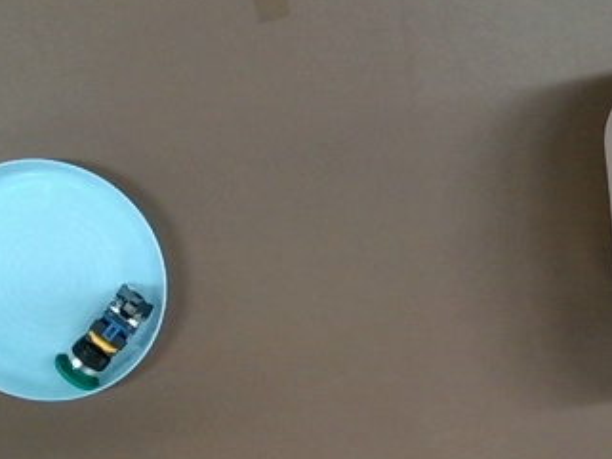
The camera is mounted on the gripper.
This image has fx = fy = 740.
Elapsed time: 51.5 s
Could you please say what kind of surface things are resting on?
A plain brown surface

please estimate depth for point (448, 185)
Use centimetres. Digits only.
57

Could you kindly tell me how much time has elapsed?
51.5 s

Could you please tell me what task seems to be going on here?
It may be picking up or placing a small switch-like part on a plate, though no action is clearly visible.

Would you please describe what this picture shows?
A light blue plate holding a small black switch-like part with a green cap sits at the left of a plain brown surface, with the edge of a pale object just visible at the right.

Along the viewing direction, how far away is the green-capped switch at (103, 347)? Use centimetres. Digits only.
54

